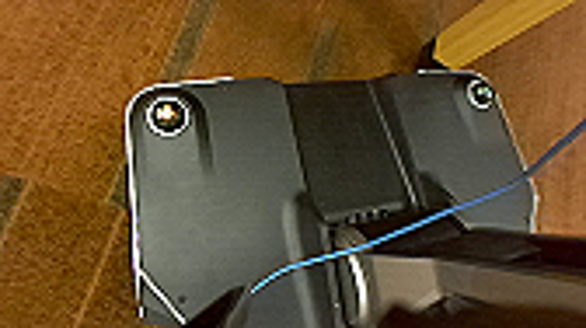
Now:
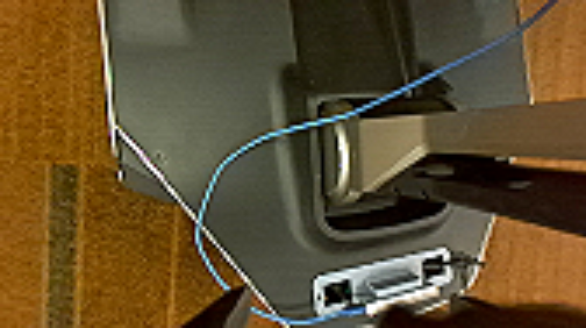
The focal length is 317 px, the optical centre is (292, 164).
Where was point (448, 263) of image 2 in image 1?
out of view
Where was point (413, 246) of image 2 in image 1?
out of view
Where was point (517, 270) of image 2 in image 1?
out of view
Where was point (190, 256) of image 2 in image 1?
out of view
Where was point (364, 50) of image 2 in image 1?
[374, 170]
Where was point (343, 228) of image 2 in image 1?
out of view
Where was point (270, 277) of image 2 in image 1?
out of view
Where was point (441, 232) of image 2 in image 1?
out of view
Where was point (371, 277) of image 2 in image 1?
out of view
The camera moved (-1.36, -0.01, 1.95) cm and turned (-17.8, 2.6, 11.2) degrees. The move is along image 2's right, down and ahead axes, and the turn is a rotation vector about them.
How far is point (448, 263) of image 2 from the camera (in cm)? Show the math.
Same point in image 1: out of view, so can't triangulate
Depth ≈ 47.4 cm
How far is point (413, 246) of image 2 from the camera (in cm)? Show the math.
Same point in image 1: out of view, so can't triangulate
Depth ≈ 46.2 cm
